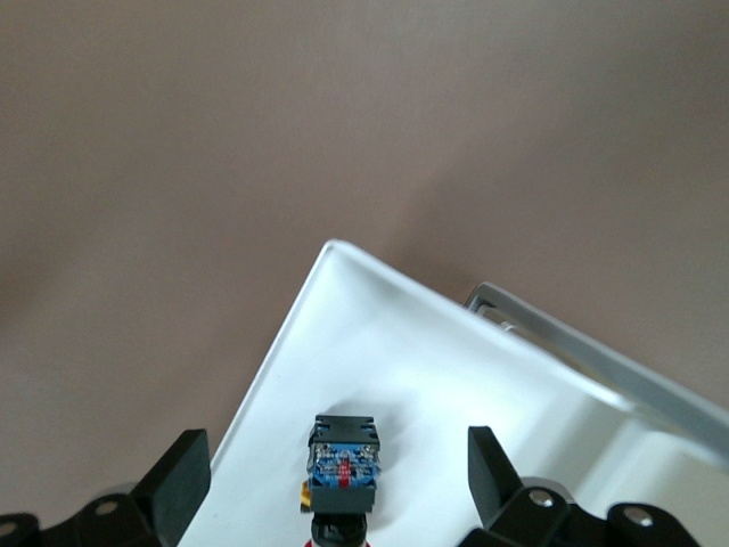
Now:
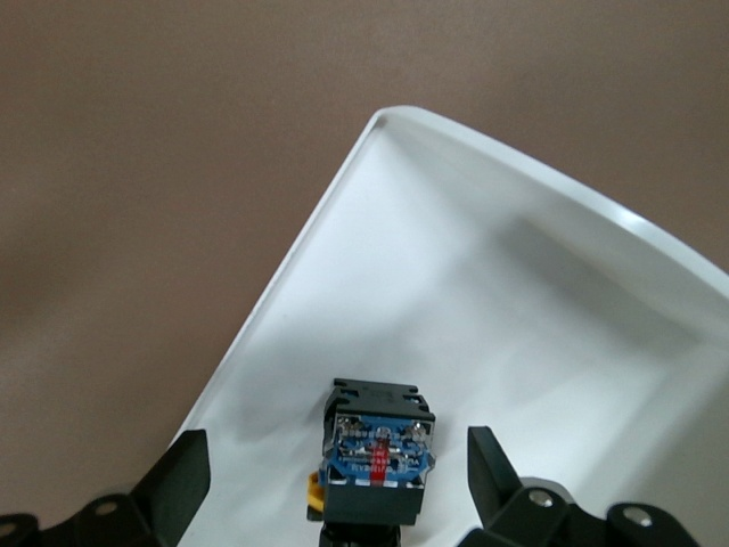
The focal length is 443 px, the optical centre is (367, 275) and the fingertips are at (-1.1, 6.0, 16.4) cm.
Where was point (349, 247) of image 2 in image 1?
[318, 329]
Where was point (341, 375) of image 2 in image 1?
[320, 413]
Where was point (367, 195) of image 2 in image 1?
[327, 295]
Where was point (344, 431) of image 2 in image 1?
[319, 454]
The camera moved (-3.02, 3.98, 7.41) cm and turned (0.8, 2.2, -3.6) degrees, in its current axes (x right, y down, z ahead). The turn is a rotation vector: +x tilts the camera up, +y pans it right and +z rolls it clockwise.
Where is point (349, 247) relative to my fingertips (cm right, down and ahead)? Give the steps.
In image 1: (318, 329)
Lens distortion: small
Corrected for the turn = (318, 329) rotated by (-0.8, -2.2, 3.6) degrees = (297, 332)
Shift in y = 332 − 247 = 85 px
Pixels from centre = 332 − 275 = 57 px
Depth = (focal length × move down − pixels from centre × move ahead) ÷ shift = (443 × 3.98 − 57 × 7.41) ÷ 85 = (1763.14 − 422.37) ÷ 85 = 1340.77 ÷ 85 = 15.8 cm
Right of the camera = (x − centre x) × depth ÷ focal length = (349 − 367) × 15.8 ÷ 443 = -0.6 cm
Down from the camera = (y − centre y) × depth ÷ focal length = (247 − 275) × 15.8 ÷ 443 = -1.0 cm
Offset = (right, down, depth) − fingertips = (-0.6, -1.0, 15.8) − (-1.1, 6.0, 16.4) = (0.5, -7.0, -0.6) cm
If I closed now, would that point be between the fingertips? no
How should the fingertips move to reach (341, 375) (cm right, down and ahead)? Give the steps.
In image 1: (320, 413)
Lens distortion: small
Corrected for the turn = (320, 413) rotated by (-0.8, -2.2, 3.6) degrees = (294, 417)
Shift in x = 294 − 341 = -47 px
Pixels from centre = 294 − 367 = -73 px
Depth = (focal length × move right − pixels from centre × move ahead) ÷ shift = (443 × (-3.02) − (-73) × 7.41) ÷ (-47) = (-1337.86 − (-540.93)) ÷ (-47) = -796.93 ÷ (-47) = 17.0 cm
Right of the camera = (x − centre x) × depth ÷ focal length = (341 − 367) × 17.0 ÷ 443 = -1.0 cm
Down from the camera = (y − centre y) × depth ÷ focal length = (375 − 275) × 17.0 ÷ 443 = 3.8 cm
Offset = (right, down, depth) − fingertips = (-1.0, 3.8, 17.0) − (-1.1, 6.0, 16.4) = (0.1, -2.2, 0.6) cm
If I closed now, would that point be between the fingertips? no
